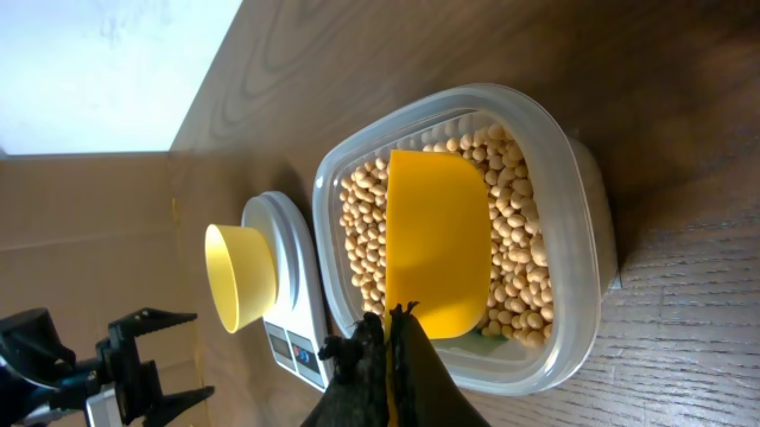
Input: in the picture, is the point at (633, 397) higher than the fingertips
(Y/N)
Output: N.
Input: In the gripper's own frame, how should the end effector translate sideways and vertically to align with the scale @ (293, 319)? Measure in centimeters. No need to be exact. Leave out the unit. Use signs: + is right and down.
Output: [-9, 21]
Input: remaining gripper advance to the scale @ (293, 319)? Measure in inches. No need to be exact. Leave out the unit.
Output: 10
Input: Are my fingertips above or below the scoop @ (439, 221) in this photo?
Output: Below.
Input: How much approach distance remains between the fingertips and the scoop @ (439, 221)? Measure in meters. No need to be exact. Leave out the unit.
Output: 0.03
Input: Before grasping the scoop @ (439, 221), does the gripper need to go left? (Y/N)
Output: N.
